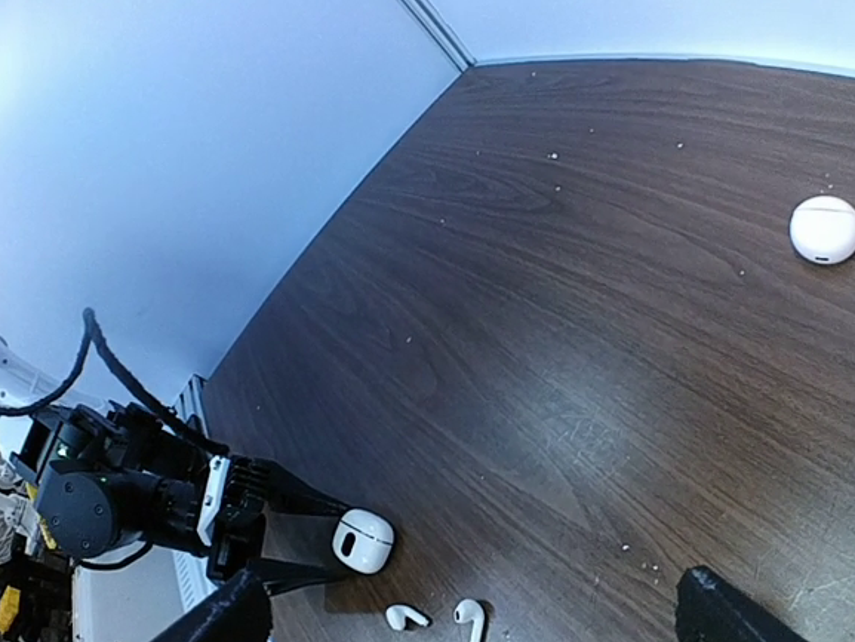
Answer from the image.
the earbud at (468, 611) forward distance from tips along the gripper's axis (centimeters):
12.7
